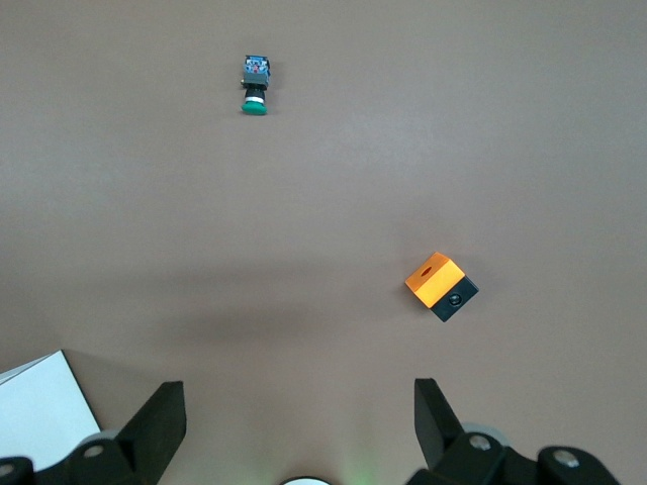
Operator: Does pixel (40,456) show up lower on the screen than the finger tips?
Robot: Yes.
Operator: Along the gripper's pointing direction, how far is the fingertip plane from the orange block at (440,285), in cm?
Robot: 39.3 centimetres.
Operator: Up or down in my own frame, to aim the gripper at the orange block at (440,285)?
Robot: Down.
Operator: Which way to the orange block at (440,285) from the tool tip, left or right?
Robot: Right.
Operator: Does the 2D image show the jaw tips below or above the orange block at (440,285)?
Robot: Below.
